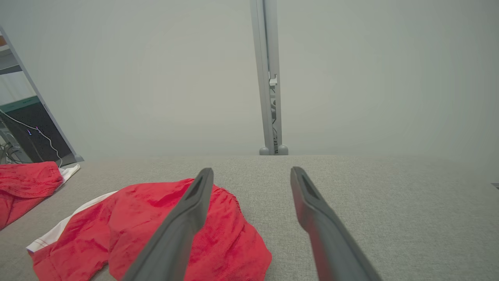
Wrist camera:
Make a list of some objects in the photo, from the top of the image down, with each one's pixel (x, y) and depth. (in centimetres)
- metal frame post: [259, 50]; 59.9 cm
- red cloth garment: [113, 228]; 21.8 cm

